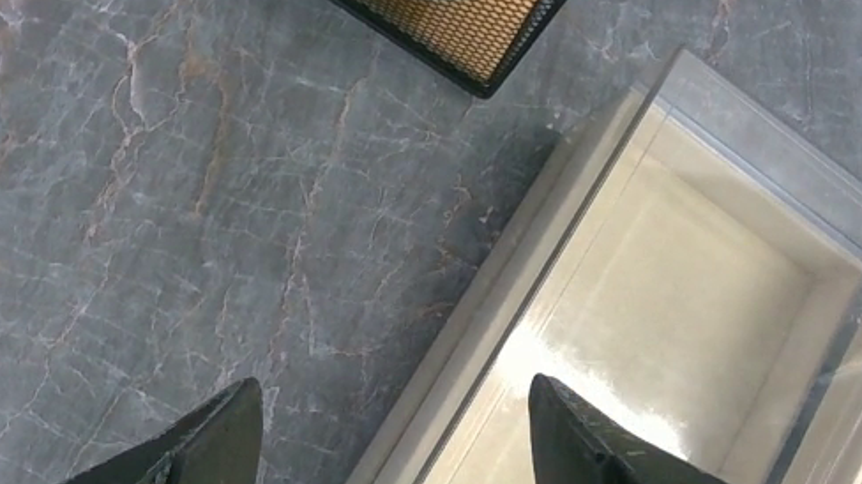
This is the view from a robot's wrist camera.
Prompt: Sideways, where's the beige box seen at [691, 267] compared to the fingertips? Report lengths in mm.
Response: Right by 133 mm.

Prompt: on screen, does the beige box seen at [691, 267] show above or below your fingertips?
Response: Above.

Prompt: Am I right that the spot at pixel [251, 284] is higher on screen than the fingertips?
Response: Yes.

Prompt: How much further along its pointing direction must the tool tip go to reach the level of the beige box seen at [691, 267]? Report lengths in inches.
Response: 5.1 in.

